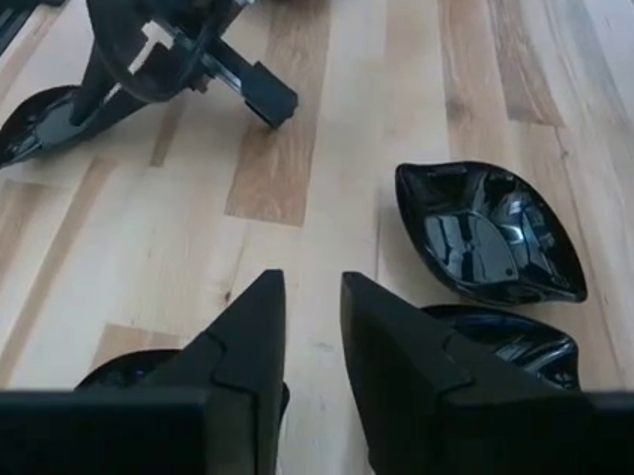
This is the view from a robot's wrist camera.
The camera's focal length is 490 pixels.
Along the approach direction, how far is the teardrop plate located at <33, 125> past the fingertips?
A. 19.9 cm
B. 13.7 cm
A.
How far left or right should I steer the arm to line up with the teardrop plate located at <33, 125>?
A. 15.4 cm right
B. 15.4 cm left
B.
